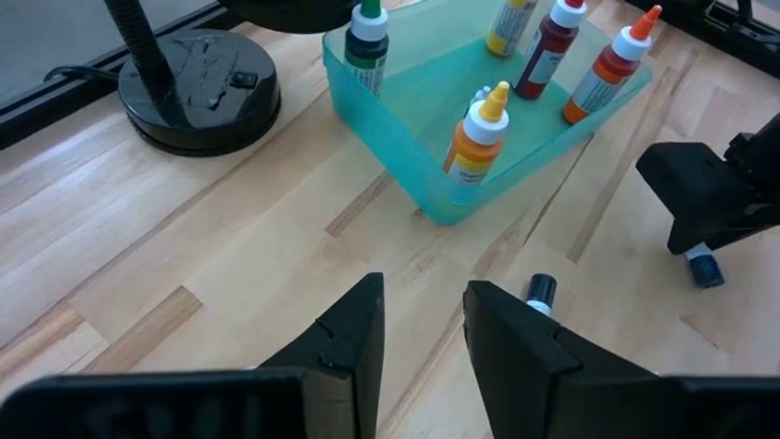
Input: What is the Euclidean distance from the gripper fingertips to the teal tray at (402, 159)? In centimetres, please. Tell me briefly.
Output: The teal tray at (402, 159) sits 20.9 cm from the gripper's fingertips.
